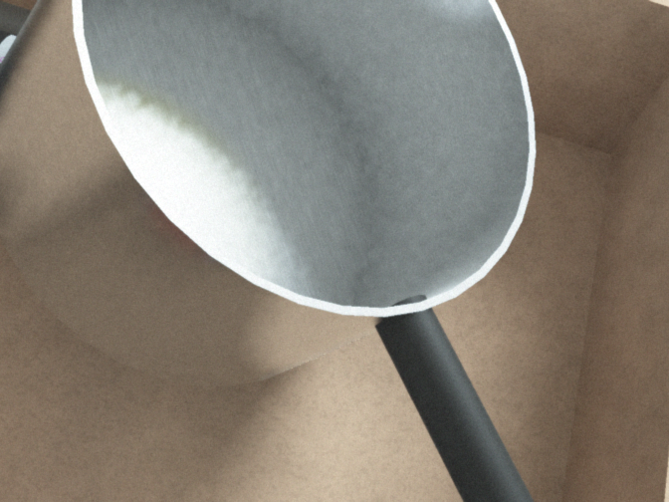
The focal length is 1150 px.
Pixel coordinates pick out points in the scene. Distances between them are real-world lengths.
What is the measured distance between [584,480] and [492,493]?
148 millimetres

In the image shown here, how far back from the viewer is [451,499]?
1.755 ft

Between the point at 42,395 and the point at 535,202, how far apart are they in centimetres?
27.9

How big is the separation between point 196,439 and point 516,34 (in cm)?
25.8

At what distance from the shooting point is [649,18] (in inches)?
21.96

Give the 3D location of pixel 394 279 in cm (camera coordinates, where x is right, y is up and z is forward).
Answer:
(2.7, -1.3, 51.2)

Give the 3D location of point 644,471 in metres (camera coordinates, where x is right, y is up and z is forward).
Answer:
(0.121, -0.086, 0.455)

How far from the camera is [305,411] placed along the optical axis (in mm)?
541

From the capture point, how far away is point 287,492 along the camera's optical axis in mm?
521

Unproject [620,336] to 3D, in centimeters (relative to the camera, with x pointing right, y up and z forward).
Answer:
(13.2, -3.9, 53.5)

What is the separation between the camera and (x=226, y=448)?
1.724 ft

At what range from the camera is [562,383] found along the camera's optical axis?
0.57 metres

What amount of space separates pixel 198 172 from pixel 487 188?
0.13 m

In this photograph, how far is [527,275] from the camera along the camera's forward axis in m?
0.60

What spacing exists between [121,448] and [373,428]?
0.12m

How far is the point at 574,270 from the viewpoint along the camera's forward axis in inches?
23.97

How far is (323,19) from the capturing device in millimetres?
546
